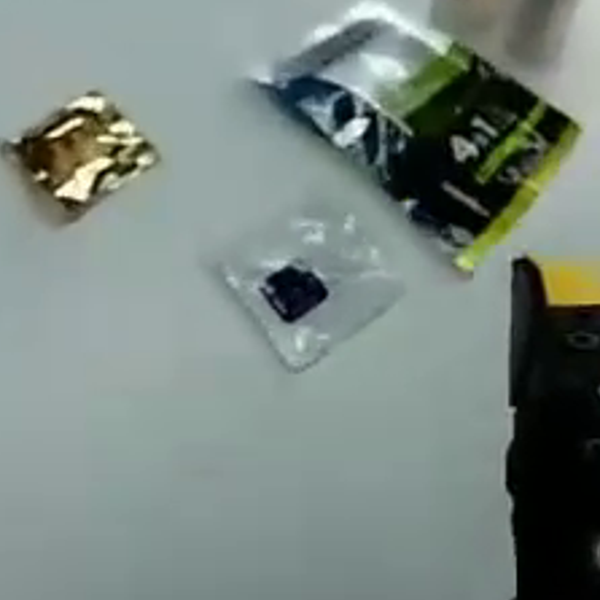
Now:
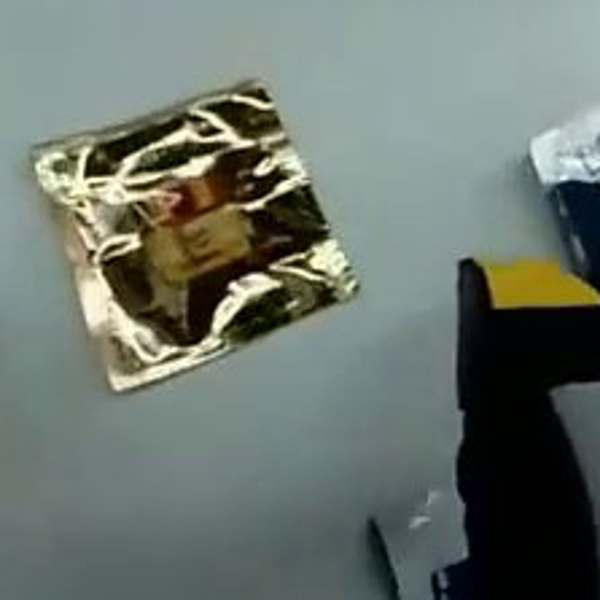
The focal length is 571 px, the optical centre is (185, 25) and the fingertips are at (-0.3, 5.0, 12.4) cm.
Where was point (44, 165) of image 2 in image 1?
out of view
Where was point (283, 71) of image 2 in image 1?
[109, 80]
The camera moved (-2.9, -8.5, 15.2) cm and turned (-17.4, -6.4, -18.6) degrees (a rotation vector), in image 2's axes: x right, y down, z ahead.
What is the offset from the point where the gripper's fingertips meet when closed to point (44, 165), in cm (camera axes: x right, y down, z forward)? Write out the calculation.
In image 1: out of view, so can't triangulate
Depth ≈ 13.7 cm
Right of the camera ≈ -3.5 cm
Down from the camera ≈ 3.5 cm
Offset = (right, down, depth) - fingertips = (-3.5, 3.5, 13.7) - (-0.3, 5.0, 12.4) = (-3.2, -1.5, 1.3) cm
Between the fingers? maybe
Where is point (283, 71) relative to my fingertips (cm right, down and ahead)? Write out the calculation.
In image 1: (109, 80)
Lens distortion: small
Corrected for the turn = (109, 80) rotated by (17.4, 6.4, 18.6) degrees = (186, -109)
Disparity in y = -109 - 71 = -180 px
Pixels from centre = -109 - 25 = -134 px
Depth = (focal length * move down - pixels from centre * move ahead) / disparity = (571 * (-8.5) - (-134) * 15.2) / (-180) = (-4853.5 - (-2036.8)) / (-180) = -2816.7 / (-180) = 15.6 cm
Right of the camera = (x - centre x) * depth / focal length = (283 - 185) * 15.6 / 571 = 2.7 cm
Down from the camera = (y - centre y) * depth / focal length = (71 - 25) * 15.6 / 571 = 1.3 cm
Offset = (right, down, depth) - fingertips = (2.7, 1.3, 15.6) - (-0.3, 5.0, 12.4) = (3.0, -3.7, 3.2) cm
Between the fingers? no
